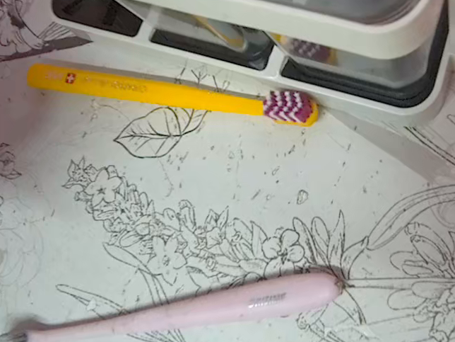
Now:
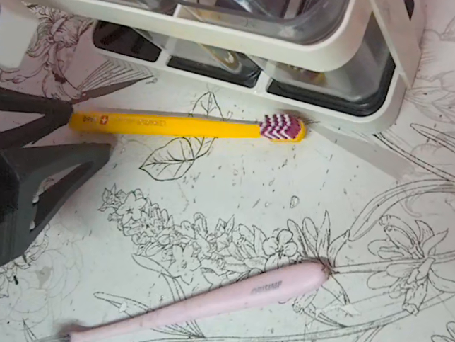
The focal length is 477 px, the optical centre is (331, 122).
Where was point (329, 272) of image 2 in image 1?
[343, 285]
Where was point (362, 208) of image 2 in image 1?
[385, 212]
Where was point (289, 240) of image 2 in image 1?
[294, 242]
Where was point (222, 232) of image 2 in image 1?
[214, 226]
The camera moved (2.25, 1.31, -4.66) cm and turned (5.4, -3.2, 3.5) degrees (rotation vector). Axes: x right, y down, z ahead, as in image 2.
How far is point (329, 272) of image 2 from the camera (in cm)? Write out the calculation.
In image 1: (343, 285)
Lens distortion: small, but non-square pixels can throw off triangulation
Depth by eye ≈ 25.2 cm
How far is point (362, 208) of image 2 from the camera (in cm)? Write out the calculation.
In image 1: (385, 212)
Lens distortion: small, but non-square pixels can throw off triangulation
Depth by eye ≈ 25.8 cm
